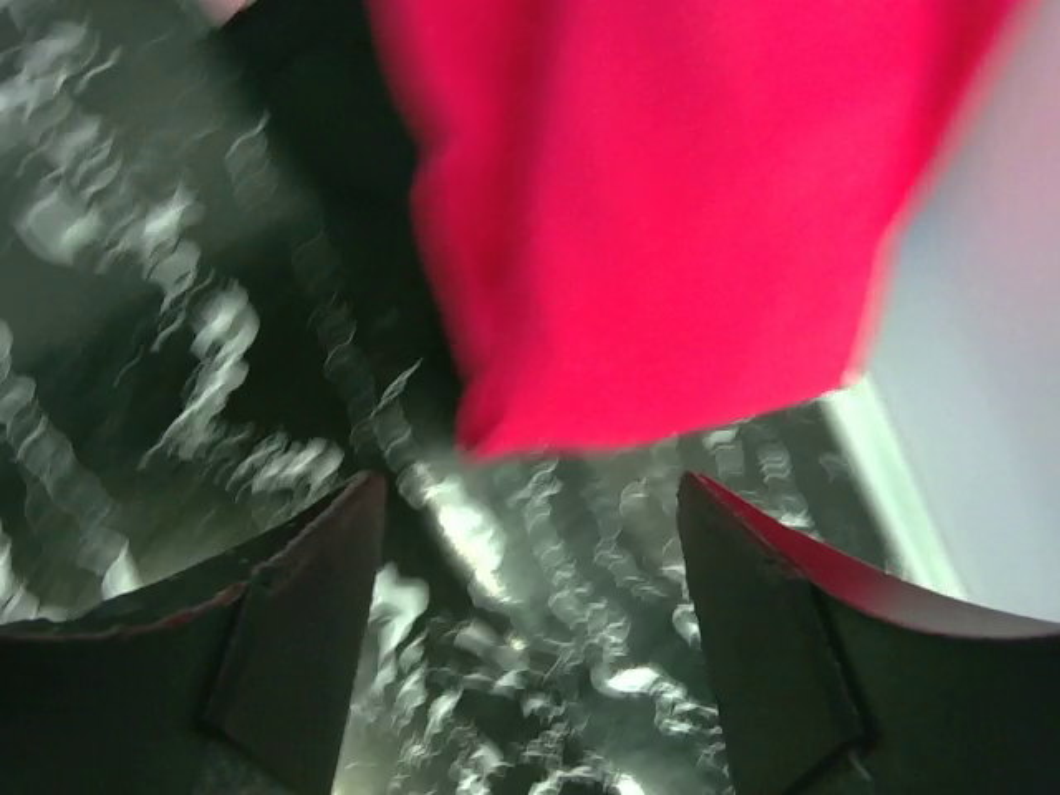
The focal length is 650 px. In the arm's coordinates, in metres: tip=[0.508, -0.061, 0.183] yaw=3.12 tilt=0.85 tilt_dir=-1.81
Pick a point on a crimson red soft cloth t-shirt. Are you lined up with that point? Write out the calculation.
Crimson red soft cloth t-shirt: at (660, 191)
Spot straight below the gripper: (450, 429)
Offset right in the image ≈ 0.071 m
Offset up in the image ≈ 0.096 m
Image right, in the arm's axes = (cos(yaw), sin(yaw)) = (cos(3.12), sin(3.12)) = (-1.000, 0.022)
Image up, in the arm's axes = (-sin(yaw), cos(yaw)) = (-0.022, -1.000)
Move = offset right × image right + offset up × image up = 0.071 × (-1.000, 0.022) + 0.096 × (-0.022, -1.000) = (-0.073, -0.094) m
Target = tip + move = (0.508, -0.061) + (-0.073, -0.094) = (0.435, -0.155) m
Length of the move = √((-0.073)² + (-0.094)²) = 0.119 m
Lined up (within 0.02 m)? 0.119 ≥ 0.02, so no
